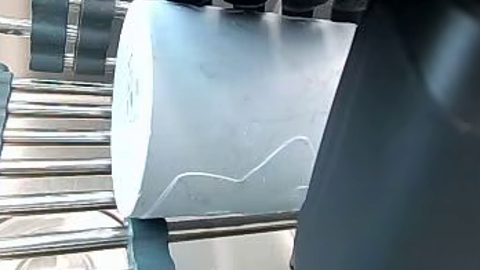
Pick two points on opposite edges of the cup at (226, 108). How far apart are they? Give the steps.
Actual span ≈ 4.7 cm
Endpoints: (214, 216), (238, 15)
Span in pixels = √((238 - 214)² + (216 - 15)²) = 202 px
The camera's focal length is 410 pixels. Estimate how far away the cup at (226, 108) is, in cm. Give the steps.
Depth = focal length · actual span / span in pixels = 410 · 4.7 / 202 = 9.5 cm
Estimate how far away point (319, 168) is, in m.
0.073
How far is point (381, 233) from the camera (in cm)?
5.9
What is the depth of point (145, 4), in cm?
9.6
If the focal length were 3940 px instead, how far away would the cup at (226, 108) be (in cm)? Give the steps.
Depth = focal length · actual span / span in pixels = 3940 · 4.7 / 202 = 91.7 cm
